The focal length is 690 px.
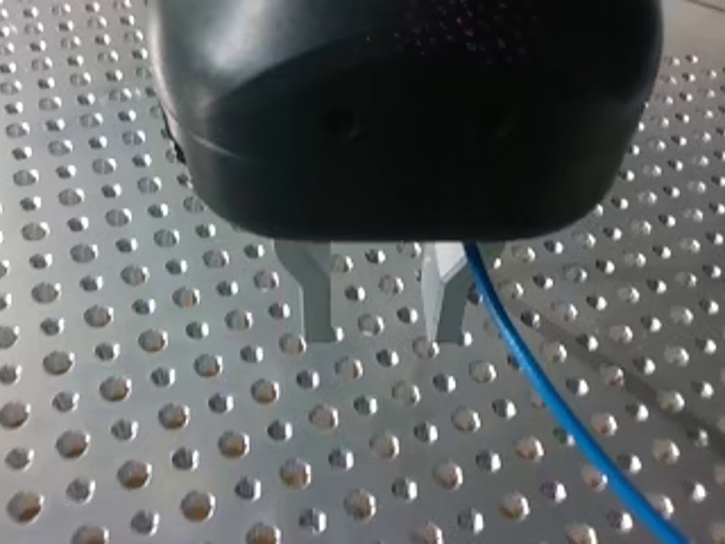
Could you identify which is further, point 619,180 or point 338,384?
point 619,180

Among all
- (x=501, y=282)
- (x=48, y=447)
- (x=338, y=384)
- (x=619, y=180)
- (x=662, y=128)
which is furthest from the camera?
(x=662, y=128)

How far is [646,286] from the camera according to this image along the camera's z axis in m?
0.267

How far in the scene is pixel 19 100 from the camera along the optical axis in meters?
0.281

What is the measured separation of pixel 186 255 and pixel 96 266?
3.1 centimetres

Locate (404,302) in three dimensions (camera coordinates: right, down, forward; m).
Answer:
(0.015, 0.011, 0.243)

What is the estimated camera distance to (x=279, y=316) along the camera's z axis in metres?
0.235

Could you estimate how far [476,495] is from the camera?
201mm

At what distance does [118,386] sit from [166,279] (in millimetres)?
43

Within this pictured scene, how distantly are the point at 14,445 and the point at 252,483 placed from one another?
67mm

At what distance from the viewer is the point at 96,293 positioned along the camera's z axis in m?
0.226

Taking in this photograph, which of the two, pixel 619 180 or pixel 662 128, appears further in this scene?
pixel 662 128

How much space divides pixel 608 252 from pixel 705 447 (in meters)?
0.083

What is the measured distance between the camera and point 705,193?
310 mm

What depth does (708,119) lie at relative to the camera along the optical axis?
34.8 centimetres

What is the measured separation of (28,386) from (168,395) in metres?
0.041

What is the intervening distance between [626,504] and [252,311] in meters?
0.130

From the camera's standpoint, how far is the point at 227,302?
231 mm

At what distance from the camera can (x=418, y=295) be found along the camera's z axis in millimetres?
246

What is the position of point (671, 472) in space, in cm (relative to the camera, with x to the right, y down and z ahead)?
(9.5, 6.2, 21.6)

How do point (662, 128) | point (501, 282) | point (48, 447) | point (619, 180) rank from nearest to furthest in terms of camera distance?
1. point (48, 447)
2. point (501, 282)
3. point (619, 180)
4. point (662, 128)

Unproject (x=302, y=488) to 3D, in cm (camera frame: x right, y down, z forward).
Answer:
(-1.7, 6.1, 19.3)

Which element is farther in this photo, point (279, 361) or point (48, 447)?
point (279, 361)
